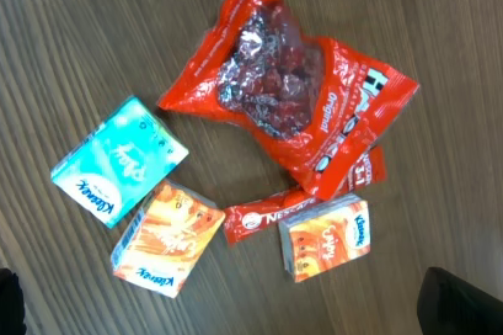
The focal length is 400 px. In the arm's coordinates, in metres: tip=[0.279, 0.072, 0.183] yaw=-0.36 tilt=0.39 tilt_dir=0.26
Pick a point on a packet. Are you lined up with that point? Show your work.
Packet: at (128, 154)
Going straight down, the gripper lands at: (133, 143)
Gap right in the picture ≈ -0.004 m
Gap up in the picture ≈ -0.007 m
Picture right, in the arm's axes = (cos(yaw), sin(yaw)) = (cos(-0.36), sin(-0.36)) = (0.936, -0.352)
Picture up, in the arm's axes = (-sin(yaw), cos(yaw)) = (0.352, 0.936)
Move = gap right × picture right + gap up × picture up = -0.004 × (0.936, -0.352) + (-0.007) × (0.352, 0.936) = (-0.006, -0.005) m
New position = tip + move = (0.279, 0.072) + (-0.006, -0.005) = (0.273, 0.067) m
Distance to move = √((-0.006)² + (-0.005)²) = 0.008 m
Lined up (within 0.02 m)? 0.008 < 0.02, so yes
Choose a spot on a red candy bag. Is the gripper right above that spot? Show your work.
Red candy bag: at (278, 81)
Going straight down, the gripper lands at: (133, 143)
Gap right in the picture ≈ 0.096 m
Gap up in the picture ≈ 0.038 m
Picture right, in the arm's axes = (cos(yaw), sin(yaw)) = (cos(-0.36), sin(-0.36)) = (0.936, -0.352)
Picture up, in the arm's axes = (-sin(yaw), cos(yaw)) = (0.352, 0.936)
Move = gap right × picture right + gap up × picture up = 0.096 × (0.936, -0.352) + 0.038 × (0.352, 0.936) = (0.103, 0.002) m
New position = tip + move = (0.279, 0.072) + (0.103, 0.002) = (0.382, 0.074) m
Distance to move = √(0.103² + 0.002²) = 0.103 m
Lined up (within 0.02 m)? 0.103 ≥ 0.02, so no
